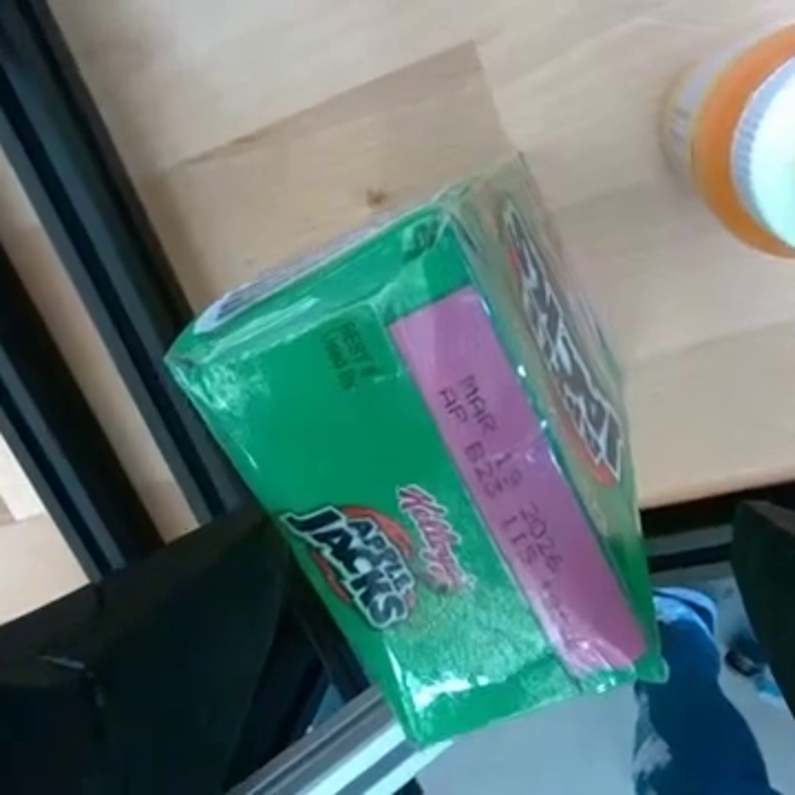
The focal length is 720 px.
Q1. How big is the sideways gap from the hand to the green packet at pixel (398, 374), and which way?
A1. 15 mm to the left

